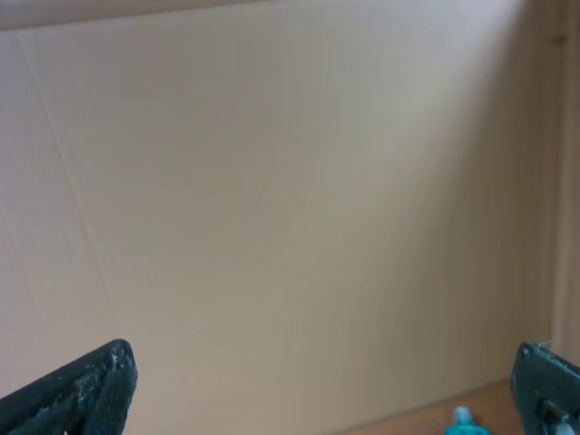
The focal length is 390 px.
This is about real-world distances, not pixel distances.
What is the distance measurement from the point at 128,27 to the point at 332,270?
44.7cm

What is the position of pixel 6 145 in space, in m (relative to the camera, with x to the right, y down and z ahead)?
(-0.362, -0.092, 0.532)

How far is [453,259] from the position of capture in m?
0.668

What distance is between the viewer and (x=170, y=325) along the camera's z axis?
632 millimetres

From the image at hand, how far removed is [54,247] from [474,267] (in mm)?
669

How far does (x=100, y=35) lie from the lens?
51.1 centimetres

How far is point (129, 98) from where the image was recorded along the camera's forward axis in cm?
53.5

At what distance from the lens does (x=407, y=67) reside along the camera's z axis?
569 millimetres

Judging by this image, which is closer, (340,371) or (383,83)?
(383,83)

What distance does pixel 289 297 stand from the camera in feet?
2.119

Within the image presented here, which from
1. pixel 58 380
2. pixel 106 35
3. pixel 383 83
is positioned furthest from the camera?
pixel 383 83

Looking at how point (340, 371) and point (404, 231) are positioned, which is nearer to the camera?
point (404, 231)

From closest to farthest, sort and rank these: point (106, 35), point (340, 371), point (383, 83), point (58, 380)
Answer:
point (58, 380) → point (106, 35) → point (383, 83) → point (340, 371)

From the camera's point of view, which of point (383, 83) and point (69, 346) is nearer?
point (383, 83)

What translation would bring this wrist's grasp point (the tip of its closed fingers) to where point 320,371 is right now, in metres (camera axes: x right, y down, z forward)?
(0.048, 0.239, 0.599)

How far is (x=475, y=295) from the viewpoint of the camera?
0.696 m

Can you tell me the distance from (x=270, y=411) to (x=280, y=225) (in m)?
0.347

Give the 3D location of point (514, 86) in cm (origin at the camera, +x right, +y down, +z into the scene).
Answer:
(36.0, -21.1, 59.6)

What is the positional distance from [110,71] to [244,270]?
0.329 metres

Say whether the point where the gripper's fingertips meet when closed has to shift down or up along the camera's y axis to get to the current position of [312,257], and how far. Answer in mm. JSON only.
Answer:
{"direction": "down", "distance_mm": 31}

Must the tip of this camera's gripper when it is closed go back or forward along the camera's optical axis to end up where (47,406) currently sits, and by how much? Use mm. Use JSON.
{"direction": "back", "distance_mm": 25}

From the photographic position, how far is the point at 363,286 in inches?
25.95

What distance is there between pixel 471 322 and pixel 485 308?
0.035m

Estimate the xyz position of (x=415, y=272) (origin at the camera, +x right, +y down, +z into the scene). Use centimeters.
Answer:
(21.8, 9.6, 66.5)

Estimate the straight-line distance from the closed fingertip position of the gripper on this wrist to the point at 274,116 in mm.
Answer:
504

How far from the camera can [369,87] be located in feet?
1.871

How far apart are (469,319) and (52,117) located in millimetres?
740
